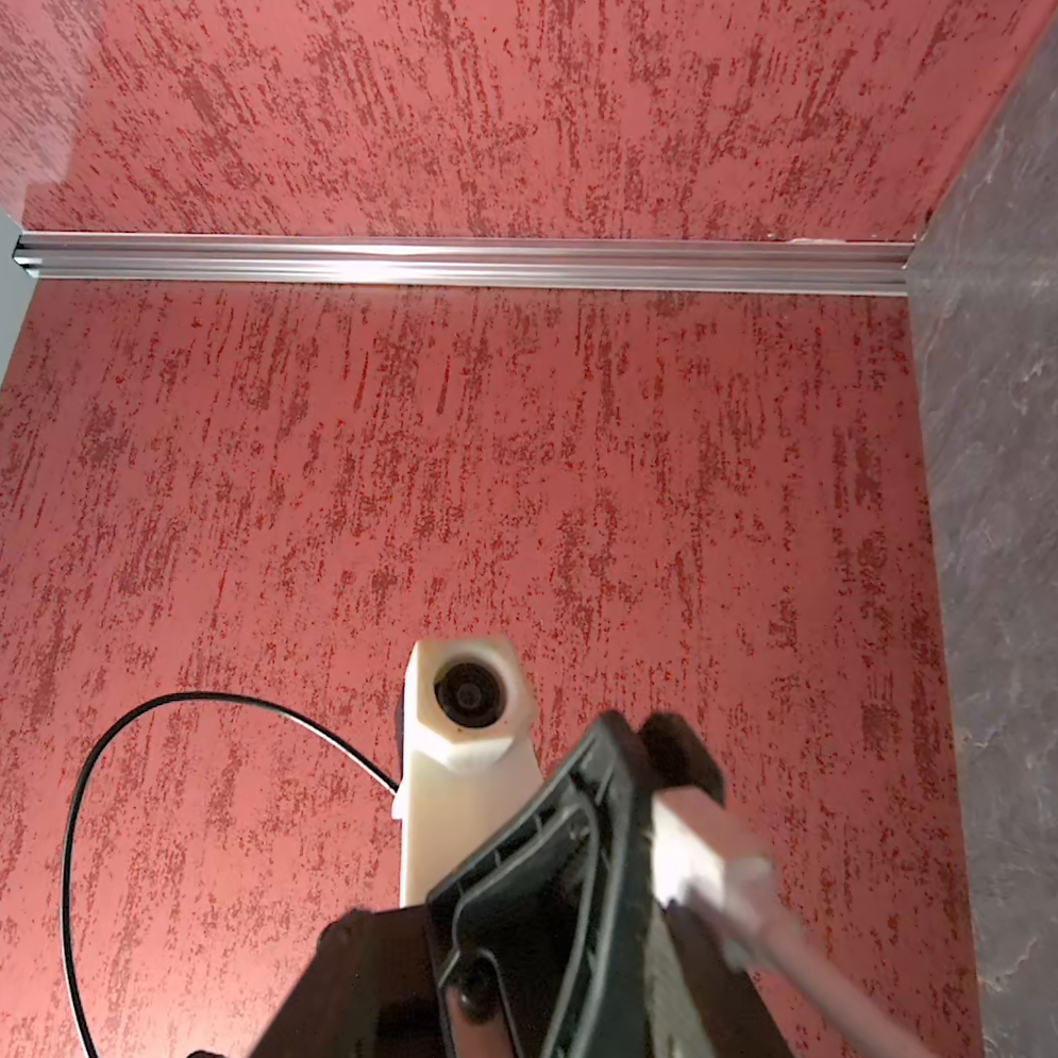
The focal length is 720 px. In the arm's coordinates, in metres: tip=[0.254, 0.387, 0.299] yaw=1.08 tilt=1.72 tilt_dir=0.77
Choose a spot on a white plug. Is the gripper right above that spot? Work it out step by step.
White plug: pixel (702, 847)
Where the gripper would land: right of the image
Offset right in the image ≈ 0.002 m
Offset up in the image ≈ -0.015 m
Image right, in the arm's axes = (cos(yaw), sin(yaw)) = (cos(1.08), sin(1.08)) = (0.471, 0.882)
Image up, in the arm's axes = (-sin(yaw), cos(yaw)) = (-0.882, 0.471)
Move = offset right × image right + offset up × image up = 0.002 × (0.471, 0.882) + (-0.015) × (-0.882, 0.471) = (0.014, -0.005) m
New position = tip + move = (0.254, 0.387) + (0.014, -0.005) = (0.268, 0.382) m
Distance to move = √(0.014² + (-0.005)²) = 0.015 m
Lined up (within 0.02 m)? 0.015 < 0.02, so yes
